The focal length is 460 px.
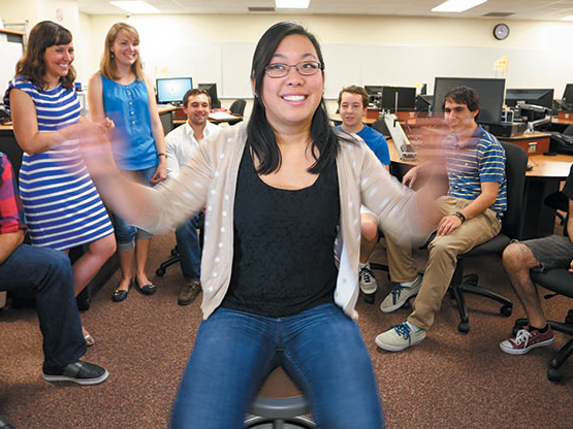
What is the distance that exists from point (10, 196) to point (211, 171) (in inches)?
40.9

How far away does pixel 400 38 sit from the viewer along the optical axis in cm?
1030

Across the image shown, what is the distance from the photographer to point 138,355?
86.9 inches

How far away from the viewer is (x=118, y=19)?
9989mm

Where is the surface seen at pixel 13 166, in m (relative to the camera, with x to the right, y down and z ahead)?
(-1.74, -0.31, 2.84)

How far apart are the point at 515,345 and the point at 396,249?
805 mm

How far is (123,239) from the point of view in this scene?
9.28 feet

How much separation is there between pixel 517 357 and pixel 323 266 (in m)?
1.54

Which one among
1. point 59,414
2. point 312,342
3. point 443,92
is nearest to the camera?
point 312,342

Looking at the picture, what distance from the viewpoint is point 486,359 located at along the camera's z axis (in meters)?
2.27

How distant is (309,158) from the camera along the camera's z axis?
130 centimetres

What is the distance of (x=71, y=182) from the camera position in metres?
2.08

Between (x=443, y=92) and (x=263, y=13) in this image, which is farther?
(x=263, y=13)

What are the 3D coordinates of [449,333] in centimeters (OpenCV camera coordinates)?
(86, 63, 250)

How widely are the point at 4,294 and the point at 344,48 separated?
924cm

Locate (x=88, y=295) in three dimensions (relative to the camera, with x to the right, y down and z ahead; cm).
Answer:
(-119, 48, 272)

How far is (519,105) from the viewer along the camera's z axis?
16.2 feet

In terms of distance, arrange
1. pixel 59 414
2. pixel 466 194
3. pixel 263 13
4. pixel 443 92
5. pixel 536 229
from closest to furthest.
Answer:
1. pixel 59 414
2. pixel 466 194
3. pixel 536 229
4. pixel 443 92
5. pixel 263 13

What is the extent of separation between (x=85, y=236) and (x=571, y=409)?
223 centimetres

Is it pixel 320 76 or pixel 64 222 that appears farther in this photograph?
pixel 64 222

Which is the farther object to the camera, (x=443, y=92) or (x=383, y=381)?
(x=443, y=92)

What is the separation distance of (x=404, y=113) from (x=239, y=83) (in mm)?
4846

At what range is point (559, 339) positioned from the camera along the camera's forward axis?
2.47 m
